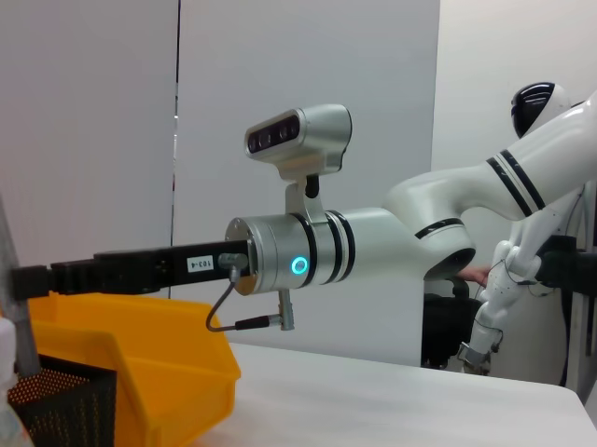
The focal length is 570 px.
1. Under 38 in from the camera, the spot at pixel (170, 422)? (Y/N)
Y.
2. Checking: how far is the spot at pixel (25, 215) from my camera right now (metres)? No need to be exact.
0.62
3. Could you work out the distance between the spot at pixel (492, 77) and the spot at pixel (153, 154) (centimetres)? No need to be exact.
184
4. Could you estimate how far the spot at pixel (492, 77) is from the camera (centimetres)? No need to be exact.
230
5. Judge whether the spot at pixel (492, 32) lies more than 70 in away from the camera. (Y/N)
Y.
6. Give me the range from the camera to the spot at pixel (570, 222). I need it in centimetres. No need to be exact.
200
